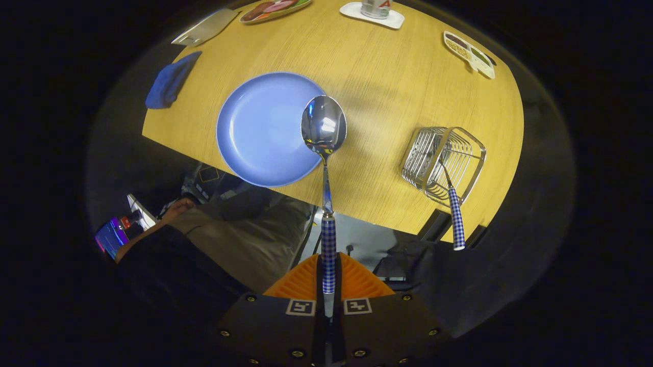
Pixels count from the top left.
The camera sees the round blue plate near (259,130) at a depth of 24.4 cm.
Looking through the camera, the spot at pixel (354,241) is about 120.0 cm away.
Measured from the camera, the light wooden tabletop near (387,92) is 21.1 cm away.
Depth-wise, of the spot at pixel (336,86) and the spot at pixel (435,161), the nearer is the spot at pixel (435,161).
